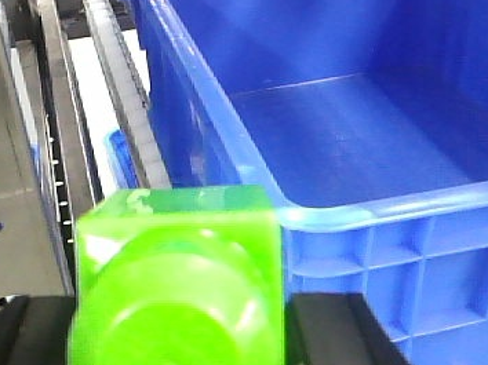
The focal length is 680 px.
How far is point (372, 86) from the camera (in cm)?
69.8
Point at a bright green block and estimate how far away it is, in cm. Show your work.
Pixel: (178, 328)
Edge pixels: (69, 348), (282, 345)
Span in the image = √((282 - 69)² + (348 - 345)²) = 213 px
Real span ≈ 2.8 cm
Depth = focal length · real span / span in the image = 680 · 2.8 / 213 = 8.9 cm
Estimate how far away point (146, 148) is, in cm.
64.3
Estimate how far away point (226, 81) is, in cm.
69.4
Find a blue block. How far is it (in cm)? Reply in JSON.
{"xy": [417, 79], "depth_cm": 69.9}
